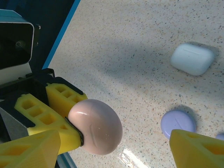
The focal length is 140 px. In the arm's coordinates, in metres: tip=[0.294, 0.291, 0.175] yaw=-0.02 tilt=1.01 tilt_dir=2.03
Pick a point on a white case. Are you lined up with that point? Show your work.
White case: pixel (192, 59)
Where the gripper would land, going straight down: (121, 136)
Offset right in the picture ≈ 0.050 m
Offset up in the picture ≈ 0.114 m
Picture right, in the arm's axes = (cos(yaw), sin(yaw)) = (cos(-0.02), sin(-0.02)) = (1.000, -0.020)
Picture up, in the arm's axes = (-sin(yaw), cos(yaw)) = (0.020, 1.000)
Move = offset right · picture right + offset up · picture up = 0.050 · (1.000, -0.020) + 0.114 · (0.020, 1.000) = (0.052, 0.113) m
Goal = tip + move = (0.294, 0.291) + (0.052, 0.113) = (0.346, 0.404) m
Length of the move = √(0.052² + 0.113²) = 0.124 m
Lined up (within 0.02 m)? 0.124 ≥ 0.02, so no
